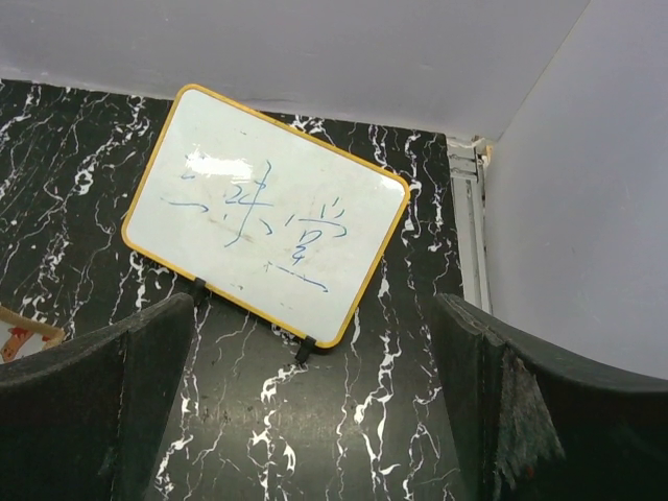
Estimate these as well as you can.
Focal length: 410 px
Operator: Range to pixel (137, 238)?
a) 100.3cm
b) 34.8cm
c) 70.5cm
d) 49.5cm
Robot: d)
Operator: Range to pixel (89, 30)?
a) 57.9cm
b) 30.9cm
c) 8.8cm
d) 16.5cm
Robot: a)
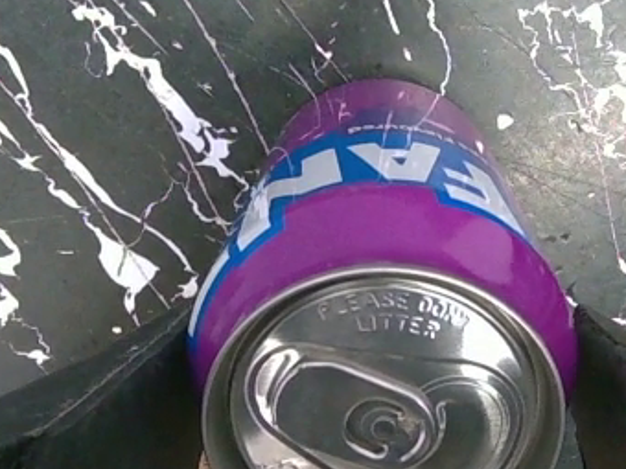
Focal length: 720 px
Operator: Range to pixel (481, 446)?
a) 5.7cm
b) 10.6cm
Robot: b)
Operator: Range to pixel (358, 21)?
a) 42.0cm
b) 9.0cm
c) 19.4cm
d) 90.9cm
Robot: c)
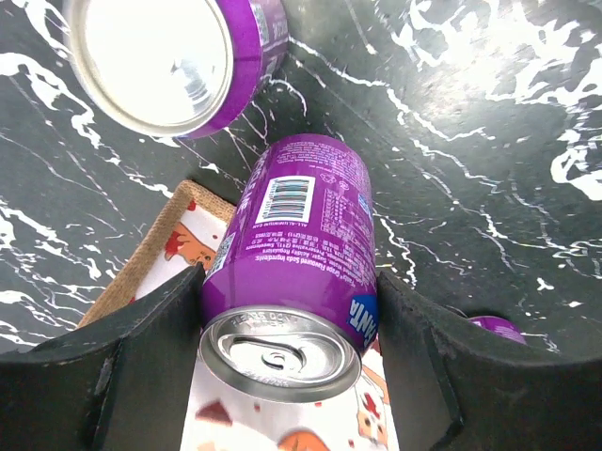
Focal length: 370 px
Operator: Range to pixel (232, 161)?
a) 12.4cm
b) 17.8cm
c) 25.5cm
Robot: c)
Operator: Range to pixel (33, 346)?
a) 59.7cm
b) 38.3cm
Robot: b)
